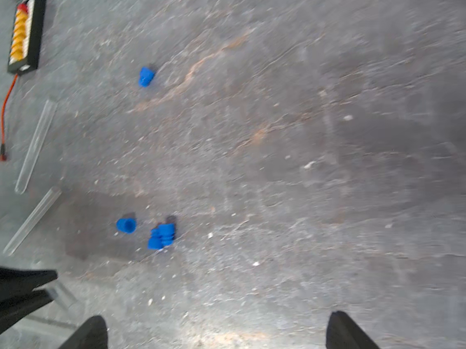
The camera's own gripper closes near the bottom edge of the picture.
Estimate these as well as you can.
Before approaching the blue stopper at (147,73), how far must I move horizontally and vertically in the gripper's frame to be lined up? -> left by 8.5 centimetres; up by 4.6 centimetres
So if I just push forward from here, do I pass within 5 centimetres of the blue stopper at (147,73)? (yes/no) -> no
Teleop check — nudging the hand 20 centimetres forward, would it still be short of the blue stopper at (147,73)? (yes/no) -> yes
